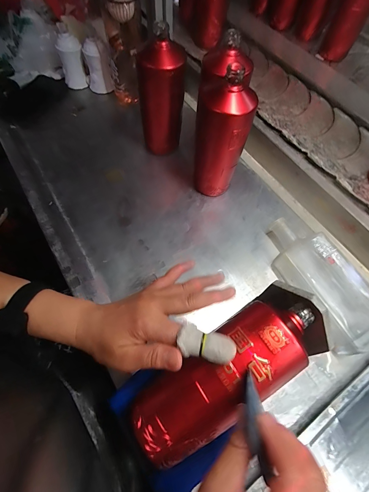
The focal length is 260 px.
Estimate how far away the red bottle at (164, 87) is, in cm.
47.7
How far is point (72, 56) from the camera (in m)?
0.588
